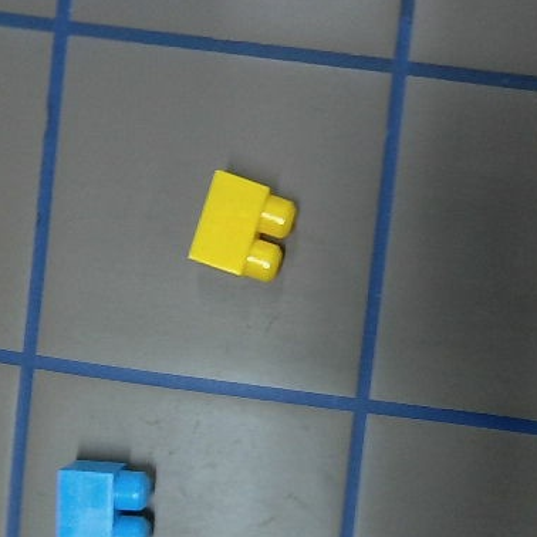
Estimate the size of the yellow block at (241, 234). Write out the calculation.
True span ≈ 6.2 cm
Edges: (229, 272), (259, 183)
Apparent span = √((259 − 229)² + (272 − 183)²) = 94 px
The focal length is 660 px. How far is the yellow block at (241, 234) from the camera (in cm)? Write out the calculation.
Depth = focal length × true span ÷ apparent span = 660 × 6.2 ÷ 94 = 43.5 cm
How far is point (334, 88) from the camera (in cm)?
46.3
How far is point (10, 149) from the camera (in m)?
0.47
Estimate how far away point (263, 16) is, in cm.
46.2
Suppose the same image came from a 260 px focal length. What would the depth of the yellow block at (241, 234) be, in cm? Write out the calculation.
Depth = focal length × true span ÷ apparent span = 260 × 6.2 ÷ 94 = 17.1 cm
